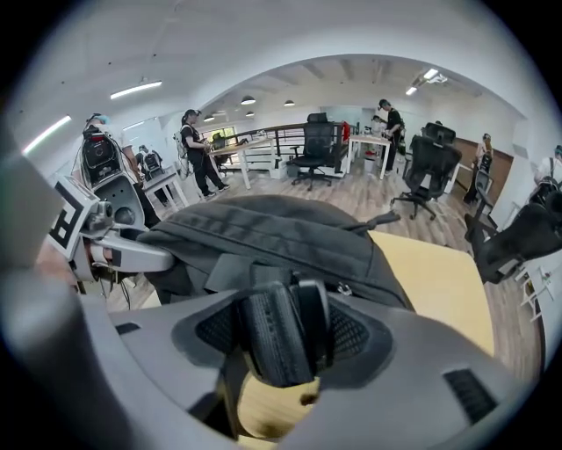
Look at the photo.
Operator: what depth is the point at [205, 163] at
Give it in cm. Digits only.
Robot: 220
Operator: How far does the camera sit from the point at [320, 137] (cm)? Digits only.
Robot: 190
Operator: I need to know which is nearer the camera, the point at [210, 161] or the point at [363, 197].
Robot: point at [363, 197]
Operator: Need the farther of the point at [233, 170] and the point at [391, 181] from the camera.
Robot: point at [233, 170]
